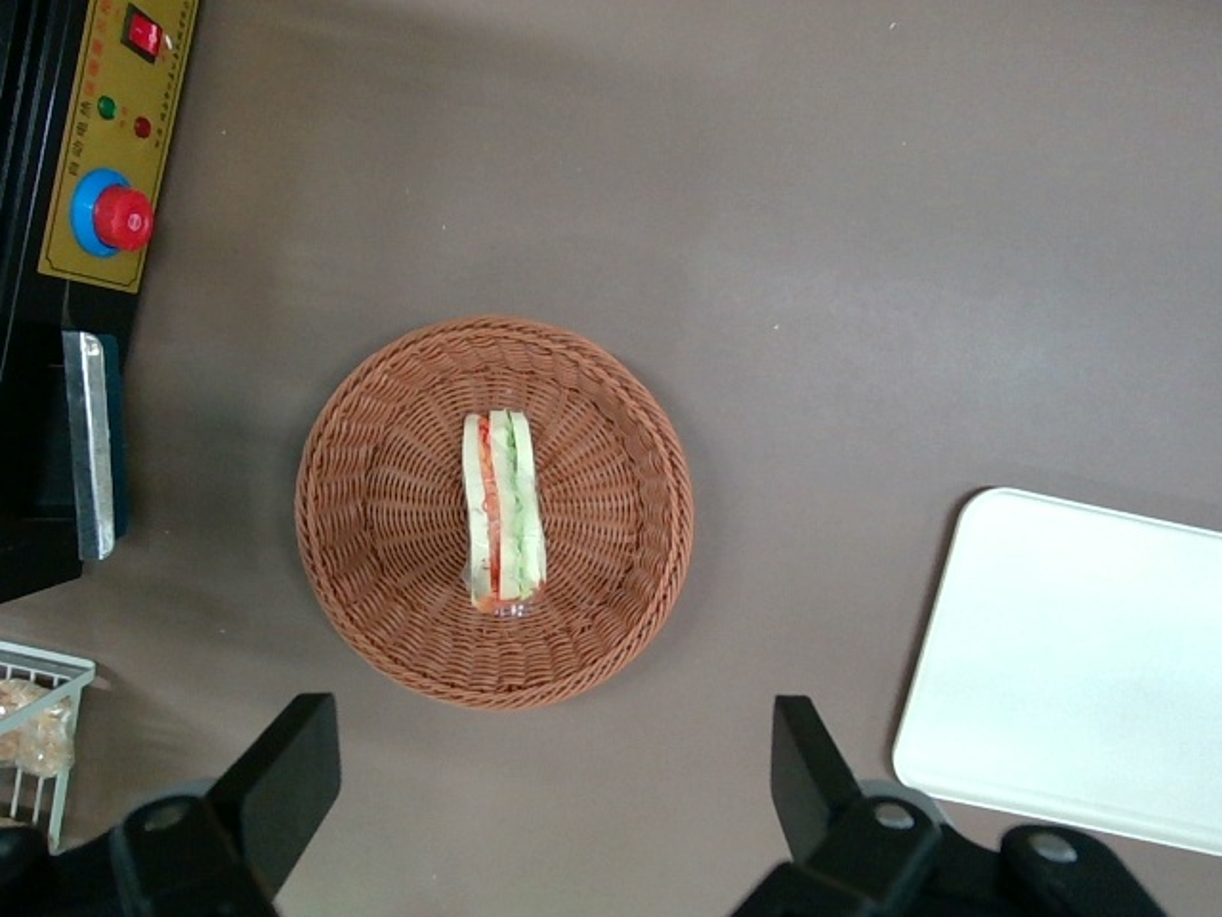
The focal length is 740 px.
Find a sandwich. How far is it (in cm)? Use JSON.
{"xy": [503, 511], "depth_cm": 50.6}
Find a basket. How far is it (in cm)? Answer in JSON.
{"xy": [382, 612], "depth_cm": 57.8}
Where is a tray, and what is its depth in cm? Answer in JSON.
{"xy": [1070, 671], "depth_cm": 60.2}
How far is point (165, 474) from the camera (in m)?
0.60
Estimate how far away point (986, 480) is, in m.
0.58
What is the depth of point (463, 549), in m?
0.59
